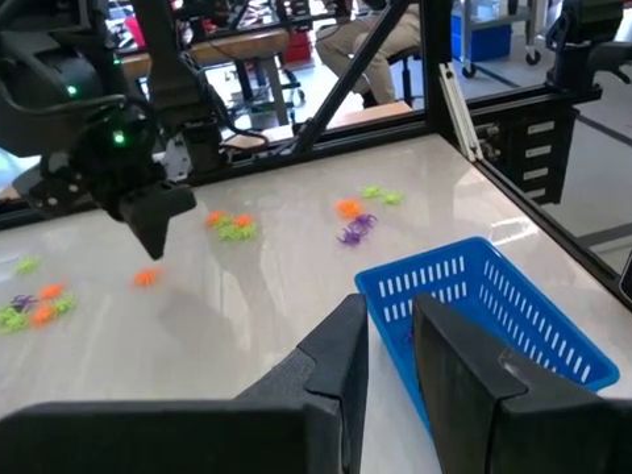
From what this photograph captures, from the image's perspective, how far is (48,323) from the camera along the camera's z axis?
0.451m

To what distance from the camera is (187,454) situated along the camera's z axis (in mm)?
37

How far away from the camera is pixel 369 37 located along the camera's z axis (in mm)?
576

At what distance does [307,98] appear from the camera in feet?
10.980

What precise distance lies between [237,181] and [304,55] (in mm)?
3247

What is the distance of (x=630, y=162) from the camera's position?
200.3 cm

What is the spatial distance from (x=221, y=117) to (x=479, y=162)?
0.367 metres

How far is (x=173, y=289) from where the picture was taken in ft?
1.510

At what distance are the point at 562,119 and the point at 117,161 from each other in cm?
64.8

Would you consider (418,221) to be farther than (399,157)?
No

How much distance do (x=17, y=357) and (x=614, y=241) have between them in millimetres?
1821

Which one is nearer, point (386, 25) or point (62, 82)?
point (62, 82)

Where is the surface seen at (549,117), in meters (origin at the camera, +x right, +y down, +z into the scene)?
(0.375, -0.192, 0.655)

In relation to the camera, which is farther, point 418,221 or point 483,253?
point 418,221

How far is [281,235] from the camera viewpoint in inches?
19.90

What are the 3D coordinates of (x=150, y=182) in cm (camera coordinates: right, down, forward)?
(-14.3, -4.8, 38.3)

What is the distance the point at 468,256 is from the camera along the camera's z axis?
0.340 metres

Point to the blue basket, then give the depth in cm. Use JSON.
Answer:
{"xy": [490, 316], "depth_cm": 33.4}
